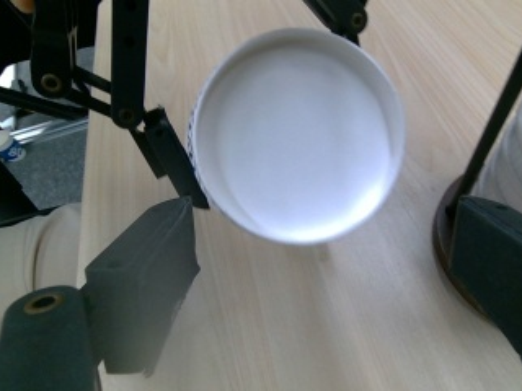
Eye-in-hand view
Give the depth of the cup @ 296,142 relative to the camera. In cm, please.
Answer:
9.8 centimetres.
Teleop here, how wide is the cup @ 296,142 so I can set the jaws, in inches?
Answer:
2.2 inches.
